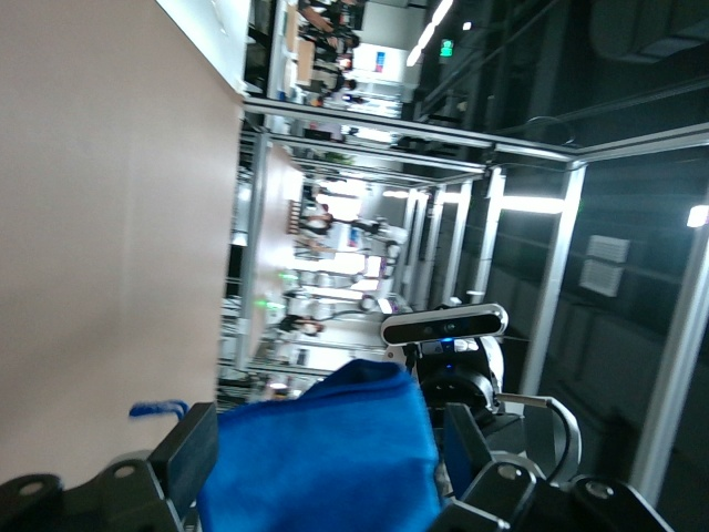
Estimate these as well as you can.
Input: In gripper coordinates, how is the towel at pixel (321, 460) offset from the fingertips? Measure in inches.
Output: Left by 0.2 inches, down by 0.7 inches, forward by 0.5 inches.
